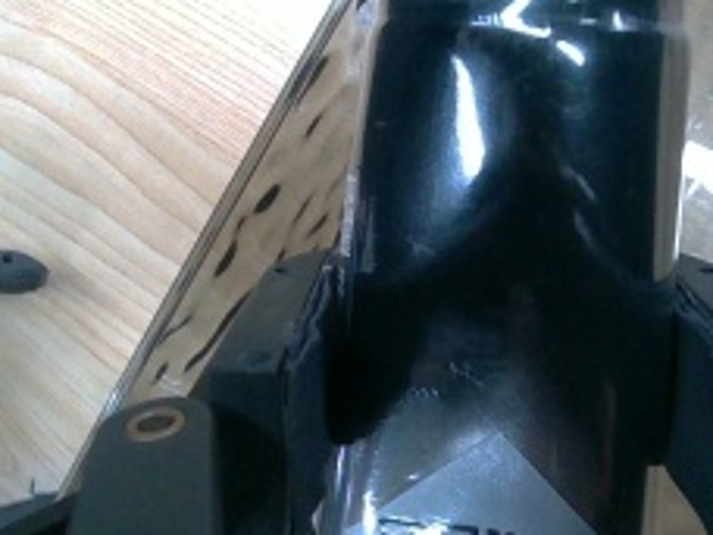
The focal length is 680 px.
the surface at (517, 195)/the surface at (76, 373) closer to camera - the surface at (517, 195)
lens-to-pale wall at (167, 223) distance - not visible
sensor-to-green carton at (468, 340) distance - no green carton in view
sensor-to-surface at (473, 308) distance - 2.9 in
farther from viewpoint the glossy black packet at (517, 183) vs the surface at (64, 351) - the surface at (64, 351)
